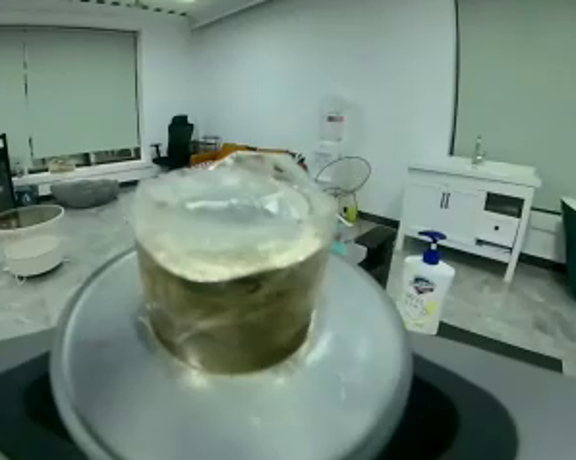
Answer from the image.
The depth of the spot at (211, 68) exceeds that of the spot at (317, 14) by 1.33 m.
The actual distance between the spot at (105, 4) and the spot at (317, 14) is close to 3.21 m.
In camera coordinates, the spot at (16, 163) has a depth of 3.12 m.
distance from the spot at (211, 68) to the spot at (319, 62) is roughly 2.13 m
